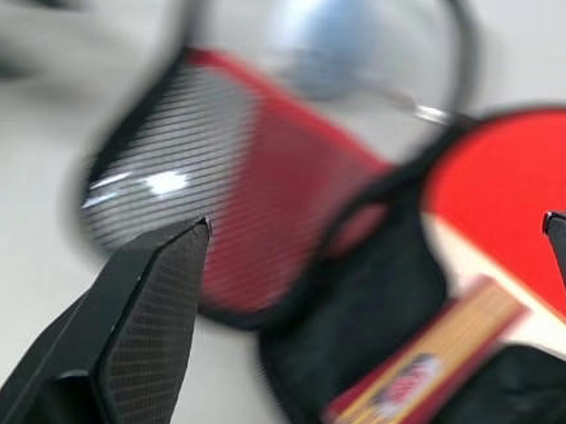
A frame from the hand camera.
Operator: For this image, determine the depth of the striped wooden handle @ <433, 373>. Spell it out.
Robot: Nine inches.
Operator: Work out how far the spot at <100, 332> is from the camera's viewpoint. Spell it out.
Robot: Three inches.
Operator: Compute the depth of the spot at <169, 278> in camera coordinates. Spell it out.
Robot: Three inches.
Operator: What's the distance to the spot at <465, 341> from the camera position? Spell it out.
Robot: Nine inches.
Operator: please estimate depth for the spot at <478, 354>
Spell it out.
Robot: Nine inches.
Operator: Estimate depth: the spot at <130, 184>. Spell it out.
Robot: Ten inches.
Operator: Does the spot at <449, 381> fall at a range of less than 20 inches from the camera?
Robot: Yes.
